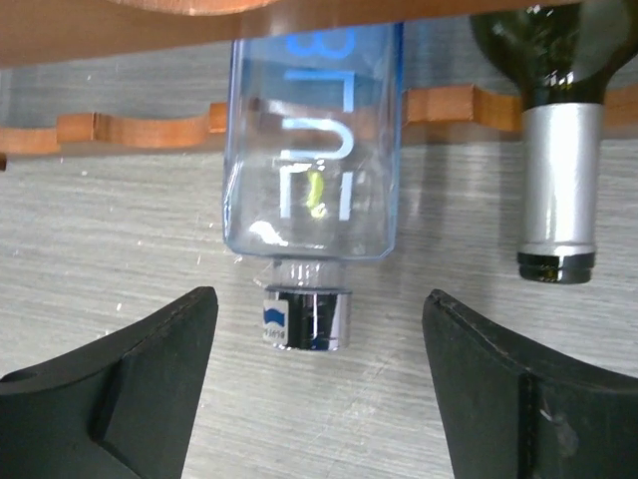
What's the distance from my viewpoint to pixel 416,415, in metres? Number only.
0.212
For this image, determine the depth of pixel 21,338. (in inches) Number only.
11.3
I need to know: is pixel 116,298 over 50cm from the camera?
no
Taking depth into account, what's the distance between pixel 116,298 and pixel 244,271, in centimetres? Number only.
8.9
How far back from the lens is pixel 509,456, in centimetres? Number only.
7.9
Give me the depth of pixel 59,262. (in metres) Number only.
0.283
